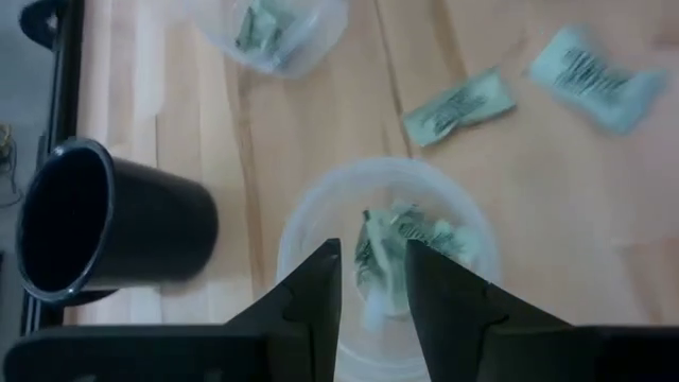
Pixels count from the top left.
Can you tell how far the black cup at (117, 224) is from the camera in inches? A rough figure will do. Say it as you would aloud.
eight inches
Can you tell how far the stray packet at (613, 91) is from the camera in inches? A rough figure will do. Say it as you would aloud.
seven inches
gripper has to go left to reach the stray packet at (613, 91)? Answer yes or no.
no
